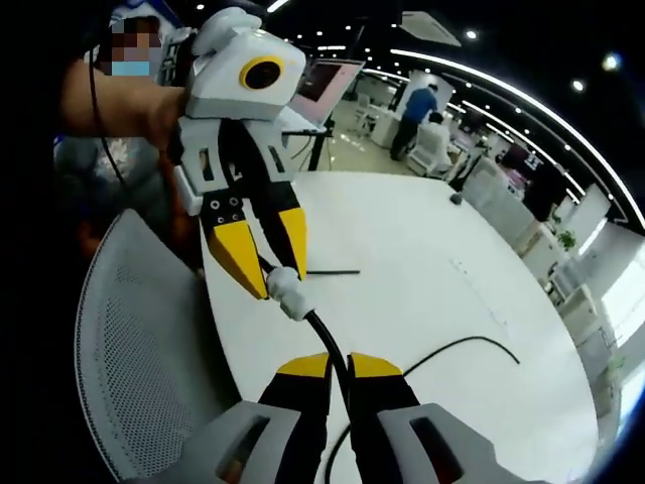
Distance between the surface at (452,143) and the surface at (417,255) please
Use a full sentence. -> In the real scene, the surface at (452,143) and the surface at (417,255) are separated by 320.3 cm, point to point.
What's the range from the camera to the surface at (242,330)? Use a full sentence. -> The surface at (242,330) lies at roughly 27.3 cm from the camera.
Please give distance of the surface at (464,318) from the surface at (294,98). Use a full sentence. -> The surface at (294,98) lies at a distance from the surface at (464,318) of about 88.4 cm.
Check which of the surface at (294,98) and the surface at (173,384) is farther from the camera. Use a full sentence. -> When the surface at (294,98) and the surface at (173,384) are compared by camera distance, the farther is the surface at (294,98).
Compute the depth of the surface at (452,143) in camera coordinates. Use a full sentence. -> The surface at (452,143) has a depth from the camera of 266.0 cm.
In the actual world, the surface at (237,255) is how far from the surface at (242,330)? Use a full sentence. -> In the real scene, the surface at (237,255) and the surface at (242,330) are separated by 21.0 cm, point to point.
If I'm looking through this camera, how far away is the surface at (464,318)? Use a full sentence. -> The distance from the camera to the surface at (464,318) is 40.2 cm.
